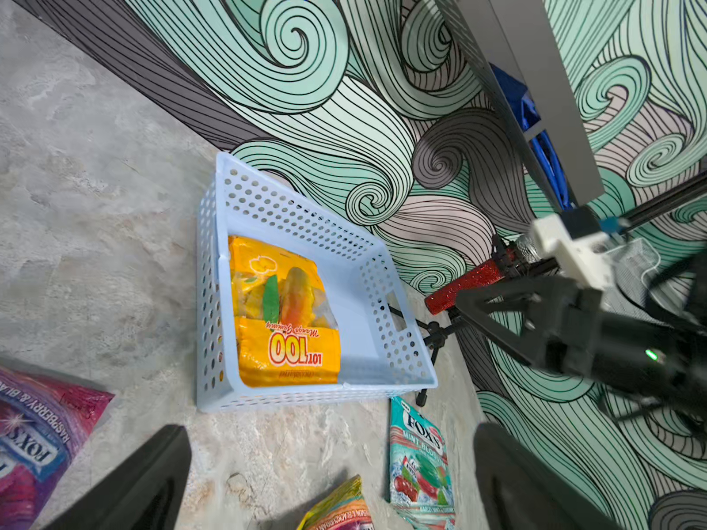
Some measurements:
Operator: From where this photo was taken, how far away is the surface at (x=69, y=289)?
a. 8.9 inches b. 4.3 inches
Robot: a
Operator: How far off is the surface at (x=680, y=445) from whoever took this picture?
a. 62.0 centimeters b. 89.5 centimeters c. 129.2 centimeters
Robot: a
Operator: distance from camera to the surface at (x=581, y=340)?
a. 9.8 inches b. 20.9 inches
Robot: a
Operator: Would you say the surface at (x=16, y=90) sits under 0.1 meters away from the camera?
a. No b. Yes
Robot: a
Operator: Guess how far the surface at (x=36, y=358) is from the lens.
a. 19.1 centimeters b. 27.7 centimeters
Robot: a
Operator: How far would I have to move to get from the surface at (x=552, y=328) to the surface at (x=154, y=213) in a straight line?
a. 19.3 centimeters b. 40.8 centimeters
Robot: b
